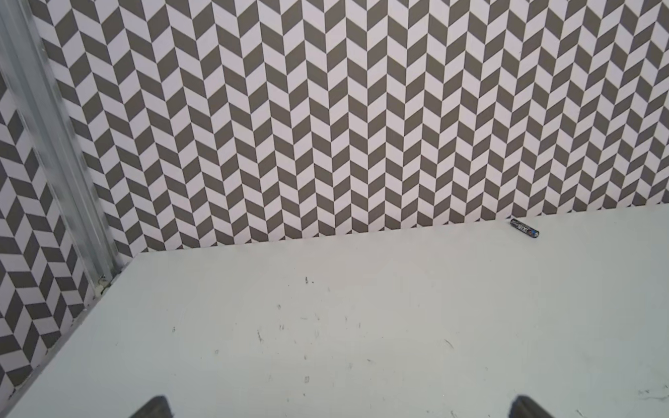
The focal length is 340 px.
Between pixel <88, 185> and pixel <571, 286>, the one more in the foreground is pixel <571, 286>.
In camera coordinates, pixel <516, 26> has a depth of 43.5 centimetres.
The straight-line distance between pixel <571, 286> and pixel <5, 327> is 60.9 centimetres.
The estimated depth of pixel <285, 73> from the camera is 43.5 centimetres.
